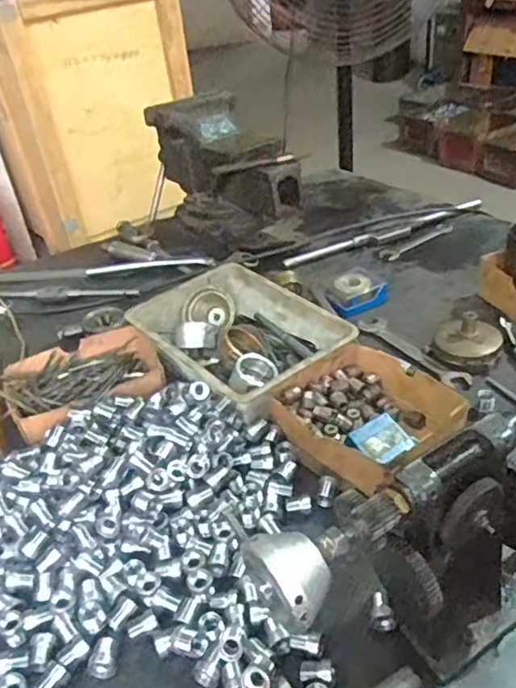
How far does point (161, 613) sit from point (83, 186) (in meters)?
1.985

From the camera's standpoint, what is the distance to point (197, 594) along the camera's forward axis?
1.568 ft

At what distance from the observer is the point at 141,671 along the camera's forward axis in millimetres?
441

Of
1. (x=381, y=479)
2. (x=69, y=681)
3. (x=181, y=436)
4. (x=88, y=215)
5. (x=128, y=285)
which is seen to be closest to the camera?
(x=69, y=681)

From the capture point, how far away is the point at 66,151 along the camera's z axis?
2135 millimetres

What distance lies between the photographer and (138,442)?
0.578 meters

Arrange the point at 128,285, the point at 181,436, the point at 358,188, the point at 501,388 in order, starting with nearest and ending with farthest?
the point at 181,436
the point at 501,388
the point at 128,285
the point at 358,188

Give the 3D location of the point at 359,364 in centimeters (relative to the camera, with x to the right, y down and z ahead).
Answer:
(11.5, 2.4, 68.5)

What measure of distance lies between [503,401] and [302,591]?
0.425 meters

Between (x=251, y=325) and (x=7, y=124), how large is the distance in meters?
1.759

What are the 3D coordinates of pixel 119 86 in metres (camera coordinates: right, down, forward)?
(-0.484, -0.895, 2.152)

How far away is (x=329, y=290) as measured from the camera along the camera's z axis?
2.765 feet

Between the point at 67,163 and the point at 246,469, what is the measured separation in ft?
6.090

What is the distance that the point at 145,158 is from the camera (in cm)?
228.7

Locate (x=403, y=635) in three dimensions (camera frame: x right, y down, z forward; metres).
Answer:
(0.109, 0.217, 0.439)

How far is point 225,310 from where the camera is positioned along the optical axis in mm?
797

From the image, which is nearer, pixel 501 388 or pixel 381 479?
pixel 381 479

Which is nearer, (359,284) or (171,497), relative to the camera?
(171,497)

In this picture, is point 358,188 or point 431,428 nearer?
point 431,428

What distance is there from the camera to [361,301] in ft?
2.681

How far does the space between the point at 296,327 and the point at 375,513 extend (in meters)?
0.434

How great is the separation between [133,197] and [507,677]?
2.151 meters

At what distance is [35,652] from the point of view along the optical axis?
1.473 feet
